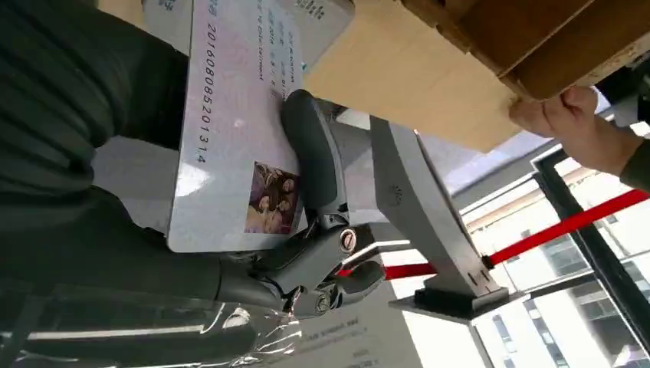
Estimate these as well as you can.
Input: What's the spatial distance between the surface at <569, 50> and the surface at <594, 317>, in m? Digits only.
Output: 3.400
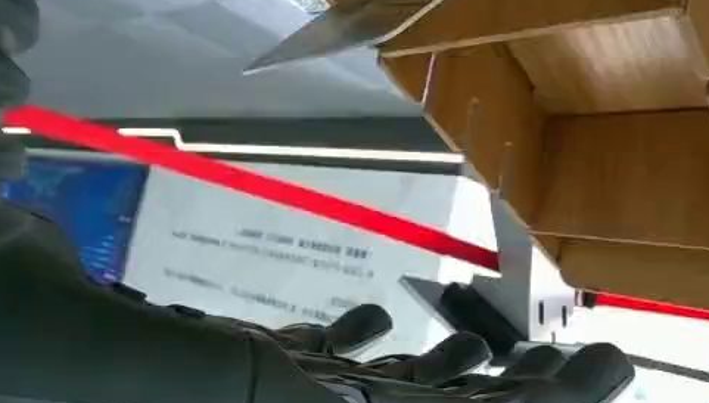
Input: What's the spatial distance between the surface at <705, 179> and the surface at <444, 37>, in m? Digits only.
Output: 0.106
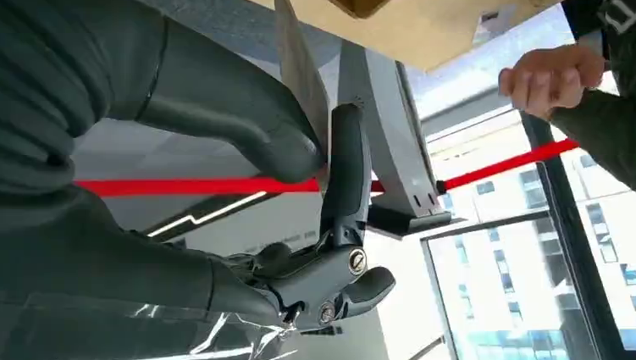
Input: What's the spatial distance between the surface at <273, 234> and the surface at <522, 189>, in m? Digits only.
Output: 2.431
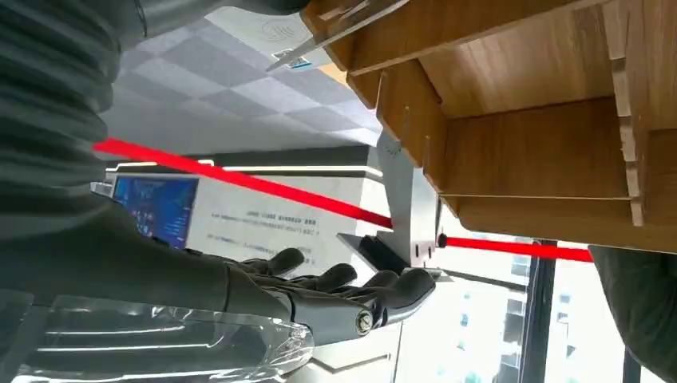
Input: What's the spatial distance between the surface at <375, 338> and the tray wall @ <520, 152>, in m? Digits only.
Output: 3.556
